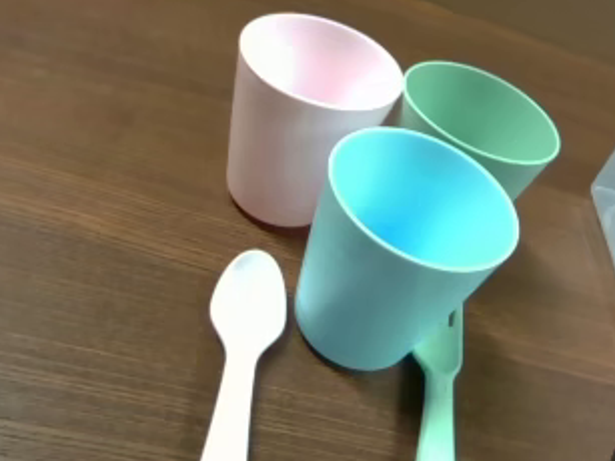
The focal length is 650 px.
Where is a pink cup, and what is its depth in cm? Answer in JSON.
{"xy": [321, 77], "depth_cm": 32.4}
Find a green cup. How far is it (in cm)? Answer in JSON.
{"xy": [463, 107], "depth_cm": 32.8}
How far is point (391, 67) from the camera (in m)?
0.301
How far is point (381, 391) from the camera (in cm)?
27.8
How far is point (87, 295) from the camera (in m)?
0.270
